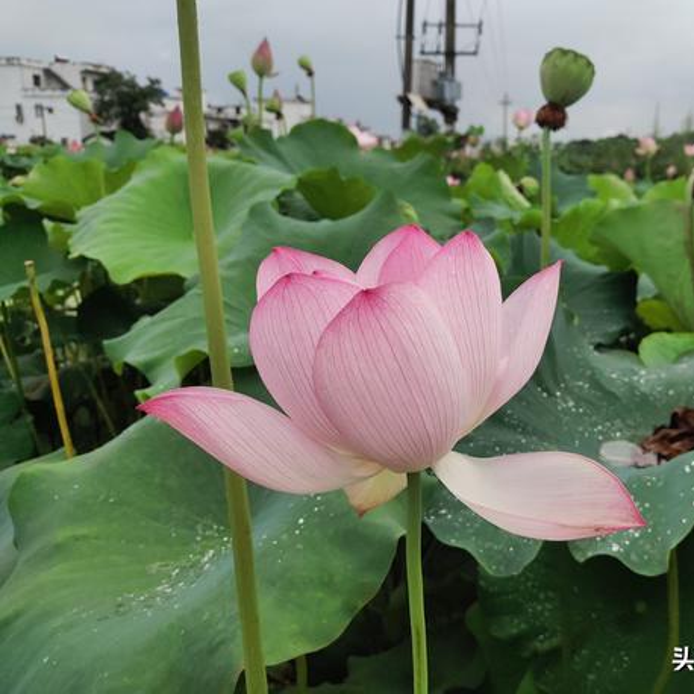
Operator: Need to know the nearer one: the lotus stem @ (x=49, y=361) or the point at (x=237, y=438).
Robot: the point at (x=237, y=438)
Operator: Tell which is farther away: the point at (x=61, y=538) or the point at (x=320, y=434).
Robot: the point at (x=61, y=538)
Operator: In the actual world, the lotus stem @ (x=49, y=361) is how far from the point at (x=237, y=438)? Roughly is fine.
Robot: approx. 64 centimetres
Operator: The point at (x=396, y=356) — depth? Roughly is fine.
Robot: approx. 70 centimetres
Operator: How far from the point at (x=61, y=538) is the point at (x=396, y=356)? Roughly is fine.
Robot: approx. 41 centimetres
